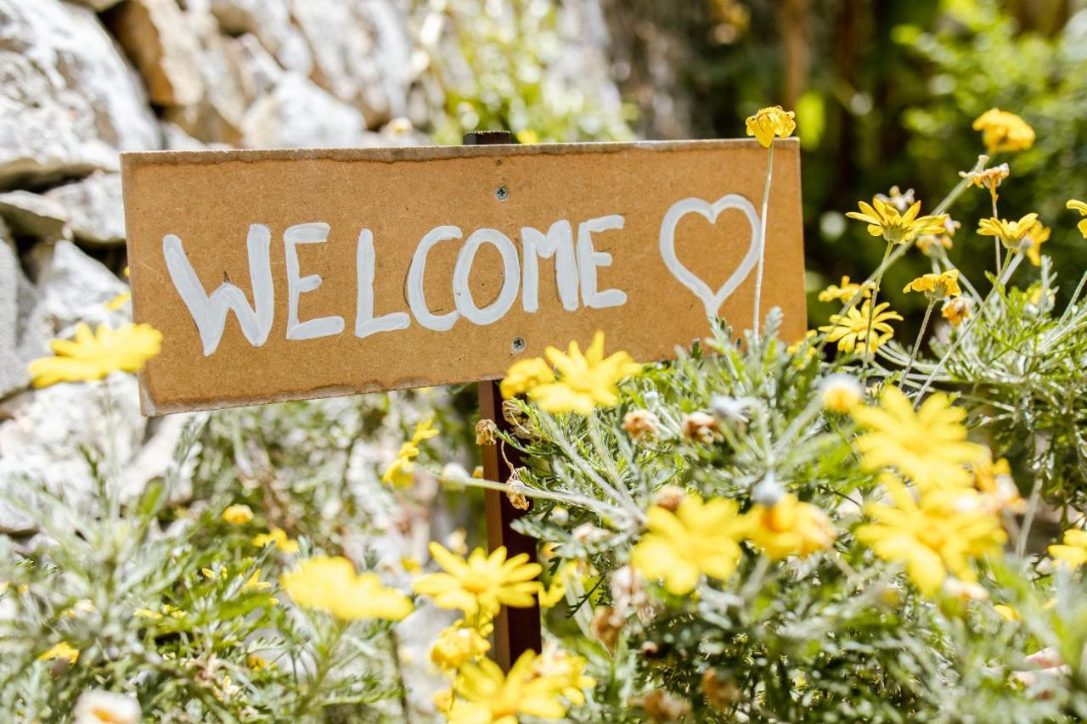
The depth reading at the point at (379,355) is 504 mm.
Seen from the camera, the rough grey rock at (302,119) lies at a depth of 834 mm.
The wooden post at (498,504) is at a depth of 519 mm.
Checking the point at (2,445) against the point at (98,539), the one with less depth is the point at (98,539).
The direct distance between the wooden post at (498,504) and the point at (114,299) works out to 301 mm.
